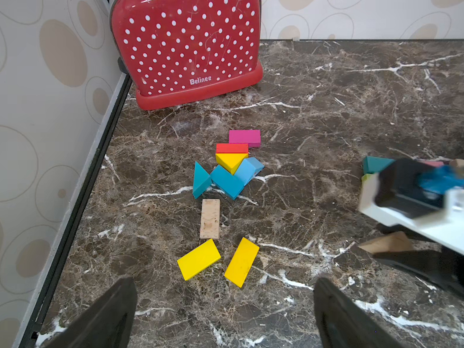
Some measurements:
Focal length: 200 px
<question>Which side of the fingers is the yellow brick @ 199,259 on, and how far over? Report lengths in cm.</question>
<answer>3.4 left</answer>
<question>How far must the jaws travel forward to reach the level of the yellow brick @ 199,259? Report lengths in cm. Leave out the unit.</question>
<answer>14.9</answer>
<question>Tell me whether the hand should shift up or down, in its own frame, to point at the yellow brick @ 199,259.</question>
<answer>down</answer>
